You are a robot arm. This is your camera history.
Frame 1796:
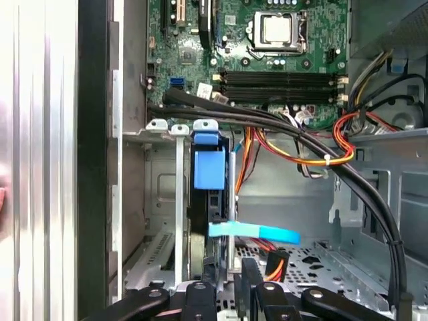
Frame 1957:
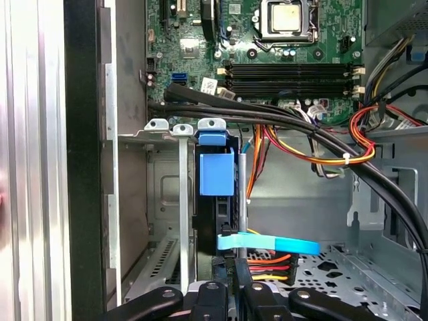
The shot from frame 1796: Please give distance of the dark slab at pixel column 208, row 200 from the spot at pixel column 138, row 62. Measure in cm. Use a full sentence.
The estimated distance from the spot at pixel column 138, row 62 to the dark slab at pixel column 208, row 200 is 19.0 cm.
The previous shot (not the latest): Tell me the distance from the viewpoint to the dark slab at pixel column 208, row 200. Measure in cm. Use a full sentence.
The depth of the dark slab at pixel column 208, row 200 is 19.1 cm.
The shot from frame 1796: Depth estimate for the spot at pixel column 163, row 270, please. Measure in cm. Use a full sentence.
The spot at pixel column 163, row 270 sits 22.2 cm from the camera.
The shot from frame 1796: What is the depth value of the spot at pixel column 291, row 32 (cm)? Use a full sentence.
By my estimate, the spot at pixel column 291, row 32 is 31.9 cm from the camera.
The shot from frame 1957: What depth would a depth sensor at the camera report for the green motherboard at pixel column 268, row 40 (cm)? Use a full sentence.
The camera sees the green motherboard at pixel column 268, row 40 at a depth of 29.8 cm.
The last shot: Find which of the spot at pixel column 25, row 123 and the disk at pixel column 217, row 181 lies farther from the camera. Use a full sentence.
Of the spot at pixel column 25, row 123 and the disk at pixel column 217, row 181, the one farther from the camera is the spot at pixel column 25, row 123.
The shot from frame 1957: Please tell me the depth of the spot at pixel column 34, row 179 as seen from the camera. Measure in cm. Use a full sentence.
The estimated depth of the spot at pixel column 34, row 179 from the camera is 32.5 cm.
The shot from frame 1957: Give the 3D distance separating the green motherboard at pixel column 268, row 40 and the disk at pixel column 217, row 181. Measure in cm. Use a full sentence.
The actual distance between the green motherboard at pixel column 268, row 40 and the disk at pixel column 217, row 181 is close to 20.9 cm.
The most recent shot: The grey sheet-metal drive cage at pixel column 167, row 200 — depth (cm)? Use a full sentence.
Along the camera's viewing axis, the grey sheet-metal drive cage at pixel column 167, row 200 is 32.1 cm out.
